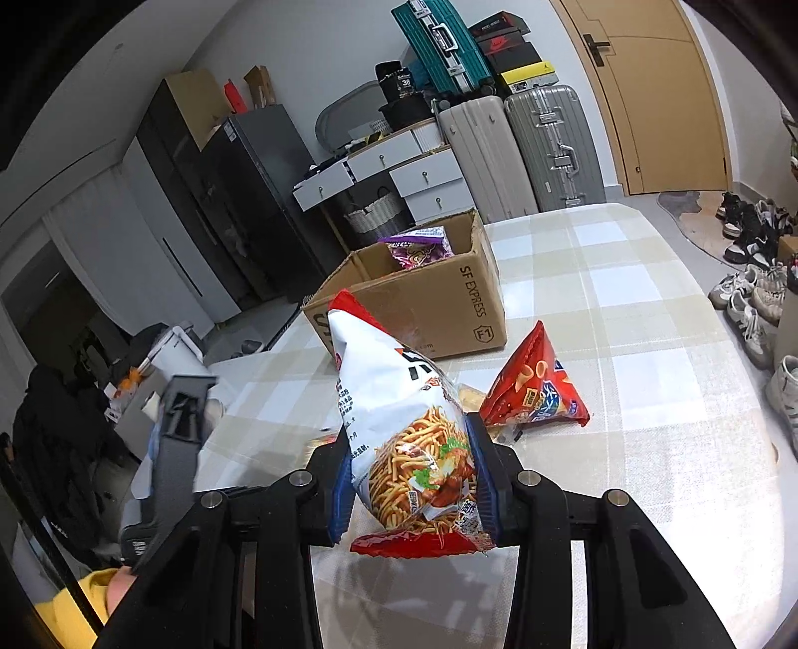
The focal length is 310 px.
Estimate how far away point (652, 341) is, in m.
0.238
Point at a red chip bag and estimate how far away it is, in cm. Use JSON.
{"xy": [533, 388], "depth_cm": 20.1}
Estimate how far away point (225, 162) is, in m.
1.640
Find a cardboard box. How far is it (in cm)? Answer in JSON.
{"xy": [444, 307], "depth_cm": 30.5}
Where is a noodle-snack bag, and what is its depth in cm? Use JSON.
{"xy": [414, 474], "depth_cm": 9.1}
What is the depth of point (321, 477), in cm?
8.1
